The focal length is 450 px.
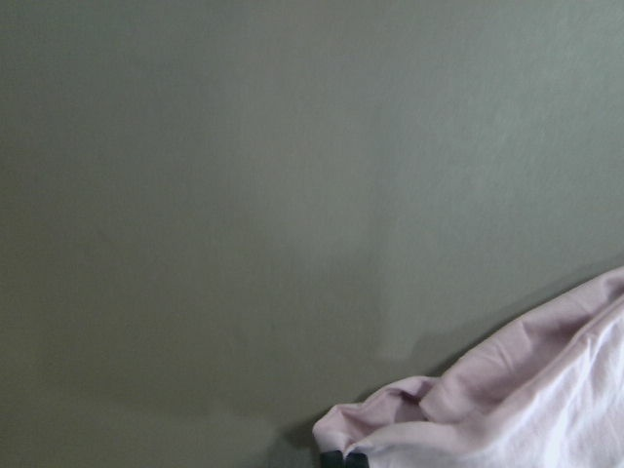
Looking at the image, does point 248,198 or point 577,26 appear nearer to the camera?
point 248,198

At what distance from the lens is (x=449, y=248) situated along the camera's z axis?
184mm

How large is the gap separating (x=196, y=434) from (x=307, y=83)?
14.0cm

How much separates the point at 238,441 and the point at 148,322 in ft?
0.182

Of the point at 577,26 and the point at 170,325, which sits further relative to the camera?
the point at 577,26

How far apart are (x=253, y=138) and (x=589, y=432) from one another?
6.90 inches

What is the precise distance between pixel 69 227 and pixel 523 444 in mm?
184

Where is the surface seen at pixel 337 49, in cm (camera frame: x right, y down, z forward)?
(1.0, -7.5, 18.1)

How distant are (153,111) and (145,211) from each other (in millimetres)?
38

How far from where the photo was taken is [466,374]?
0.174 m

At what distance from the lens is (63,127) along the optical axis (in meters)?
0.166

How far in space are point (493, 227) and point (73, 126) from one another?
0.551ft

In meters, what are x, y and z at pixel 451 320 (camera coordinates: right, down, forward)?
(0.056, 0.034, 0.183)

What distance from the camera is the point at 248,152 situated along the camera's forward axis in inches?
6.88

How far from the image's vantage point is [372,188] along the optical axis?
18.1 centimetres

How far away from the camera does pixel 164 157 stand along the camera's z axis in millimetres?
170

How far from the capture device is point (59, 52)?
167mm

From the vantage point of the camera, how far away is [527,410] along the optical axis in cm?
16.7

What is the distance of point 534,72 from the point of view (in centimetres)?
19.3

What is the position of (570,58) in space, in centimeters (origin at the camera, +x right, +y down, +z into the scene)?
(11.2, -7.7, 19.6)
